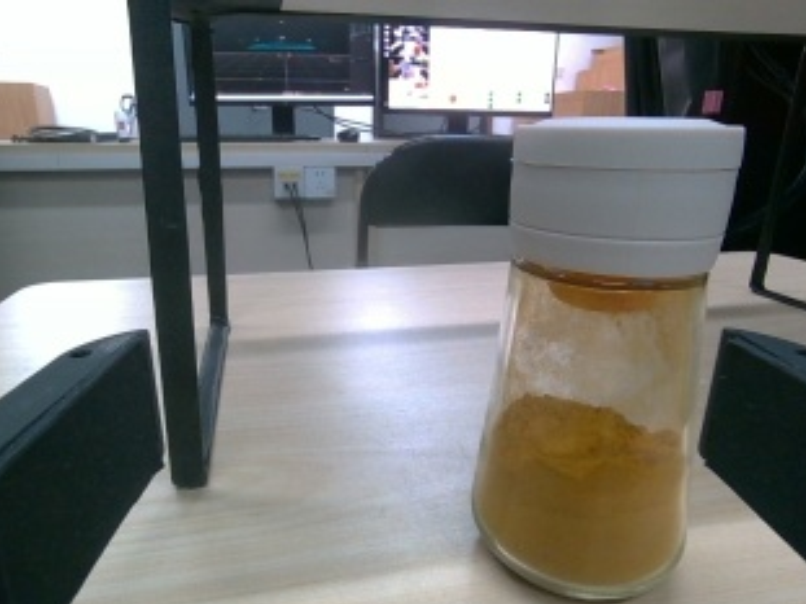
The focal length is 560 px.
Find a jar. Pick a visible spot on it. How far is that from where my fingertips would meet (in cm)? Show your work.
Where the fingertips would meet: pixel (424, 344), depth ≈ 11.2 cm
Jar: pixel (623, 182), depth ≈ 12.8 cm
Ahead = object depth − fingertip depth = 12.8 − 11.2 = 1.6 cm
Right of the fingertips ≈ 4.7 cm
Down from the fingertips ≈ -3.6 cm
Straight-line distance = √(ahead² + right² + down²) = √(1.6² + 4.7² + (-3.6)²) = 6.1 cm
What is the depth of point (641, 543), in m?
0.165
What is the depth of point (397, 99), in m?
1.852
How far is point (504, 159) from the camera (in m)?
1.033
